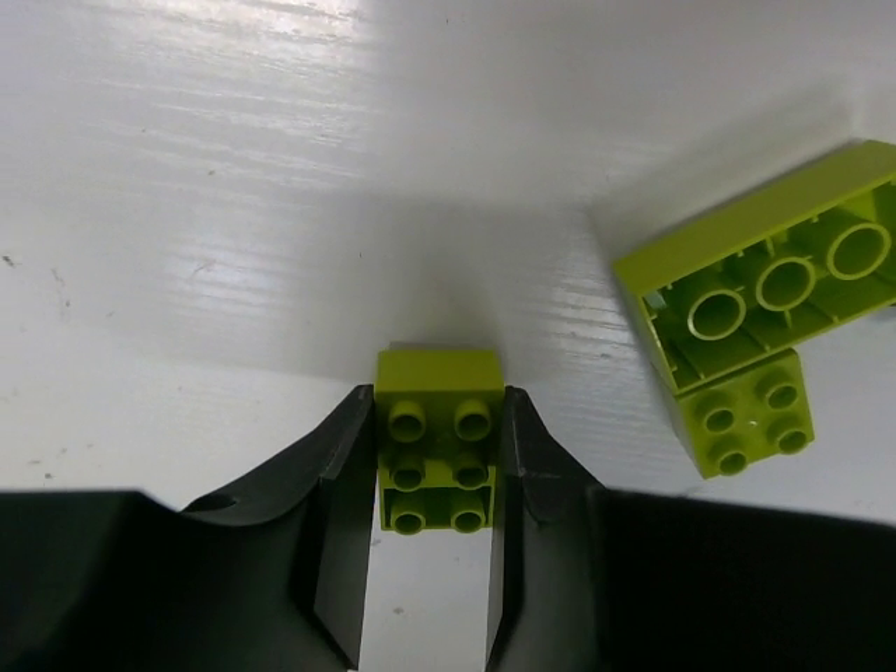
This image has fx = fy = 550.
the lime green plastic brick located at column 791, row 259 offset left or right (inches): 3.2 right
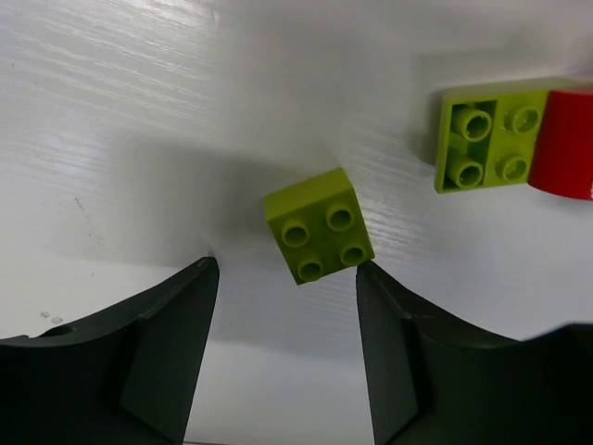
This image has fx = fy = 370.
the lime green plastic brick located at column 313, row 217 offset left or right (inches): 0.5 right
